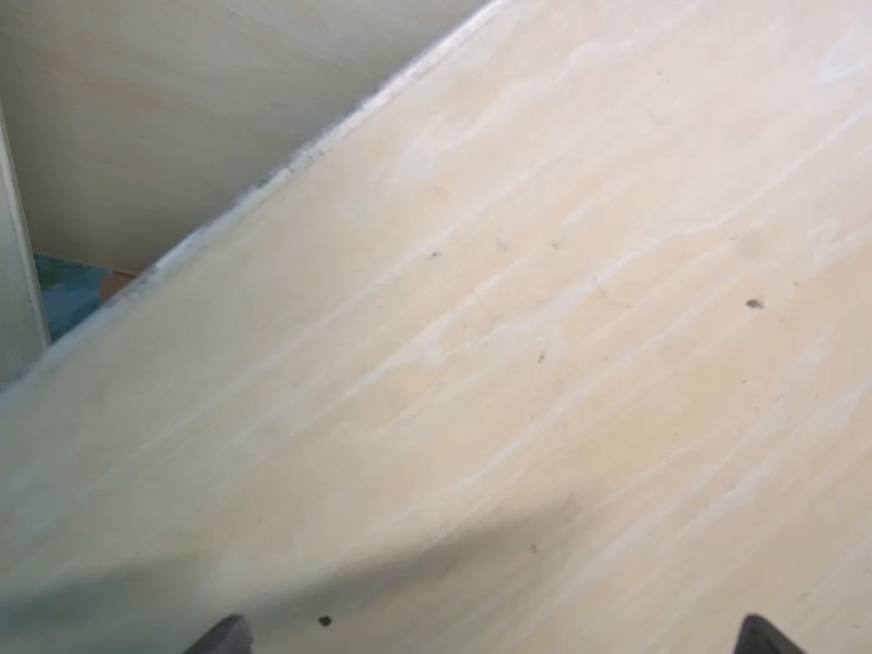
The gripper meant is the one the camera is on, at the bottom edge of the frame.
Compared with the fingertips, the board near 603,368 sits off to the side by 1.3 inches to the right.
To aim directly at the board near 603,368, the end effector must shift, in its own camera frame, up.
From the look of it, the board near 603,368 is 5.2 inches from the camera.
